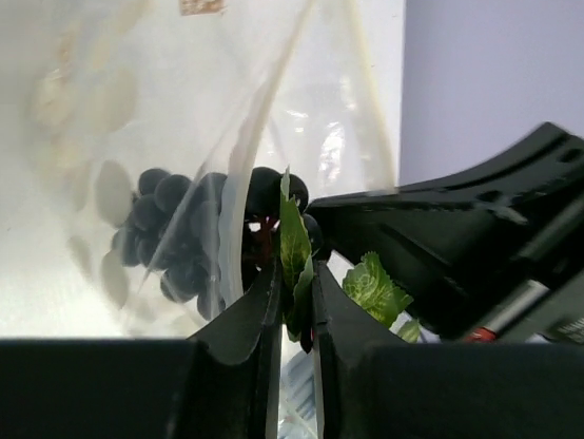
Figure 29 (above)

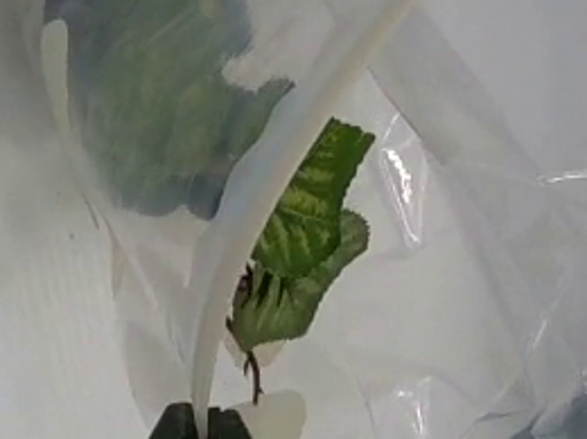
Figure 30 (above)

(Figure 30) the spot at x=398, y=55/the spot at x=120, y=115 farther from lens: The spot at x=398, y=55.
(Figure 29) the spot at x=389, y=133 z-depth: 72.3 cm.
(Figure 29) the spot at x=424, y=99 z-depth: 82.0 cm.
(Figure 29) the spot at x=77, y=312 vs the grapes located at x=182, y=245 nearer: The grapes located at x=182, y=245.
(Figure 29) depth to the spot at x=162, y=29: 32.5 cm.
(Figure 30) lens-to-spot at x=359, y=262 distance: 40.9 cm.
